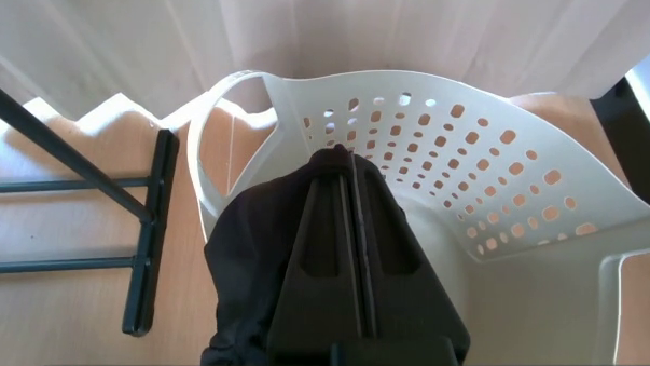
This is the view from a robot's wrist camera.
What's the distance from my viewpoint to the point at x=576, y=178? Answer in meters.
0.400 m

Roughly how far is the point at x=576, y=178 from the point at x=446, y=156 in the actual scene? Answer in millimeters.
174 mm

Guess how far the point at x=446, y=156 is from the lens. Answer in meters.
0.536 m

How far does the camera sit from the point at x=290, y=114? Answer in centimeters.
43.3 cm

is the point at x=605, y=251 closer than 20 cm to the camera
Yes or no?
No

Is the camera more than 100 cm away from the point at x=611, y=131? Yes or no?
No

